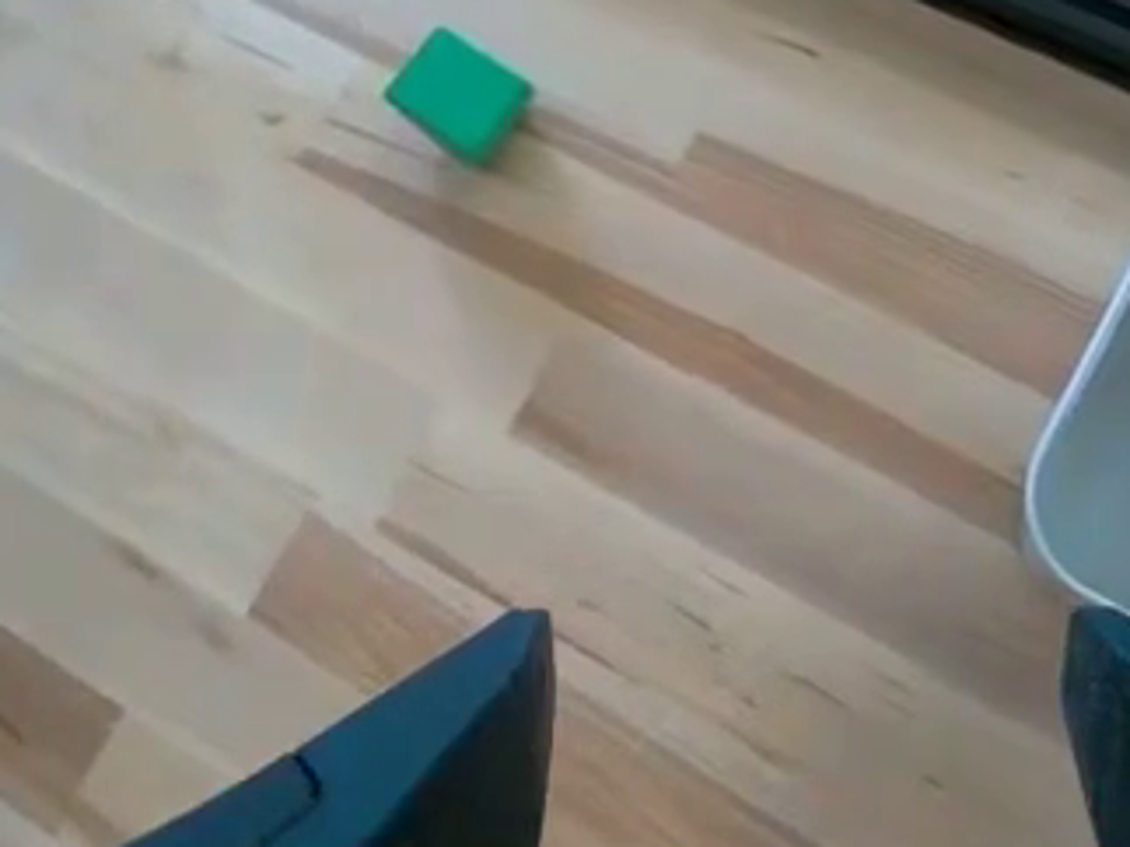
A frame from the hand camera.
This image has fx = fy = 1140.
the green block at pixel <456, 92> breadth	4.1 centimetres
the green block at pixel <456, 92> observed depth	35.8 centimetres
